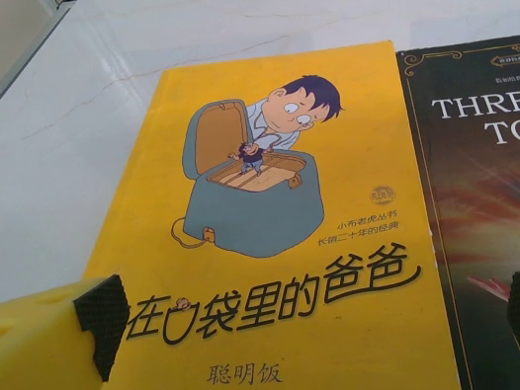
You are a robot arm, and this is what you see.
forward gap from the gripper tips along the tool axis to the yellow paperback @ (280, 243) = 0.053 metres
the yellow paperback @ (280, 243) left/right from fingers = left 0.013 metres
